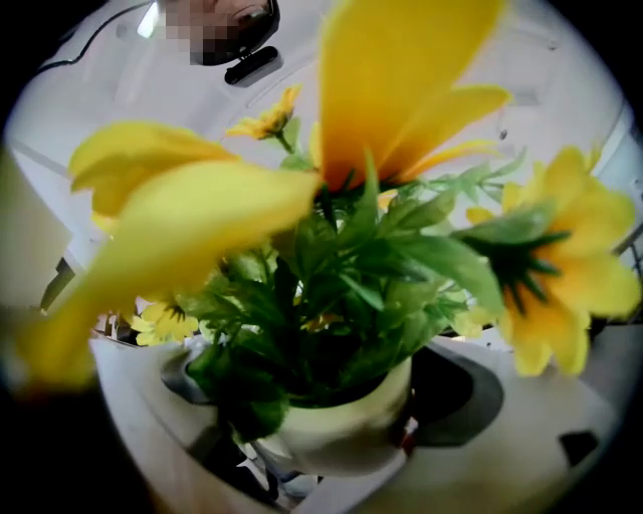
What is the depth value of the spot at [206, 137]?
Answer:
1.53 metres
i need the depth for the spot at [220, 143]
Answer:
1.69 metres
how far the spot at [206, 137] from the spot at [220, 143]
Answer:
0.23 metres
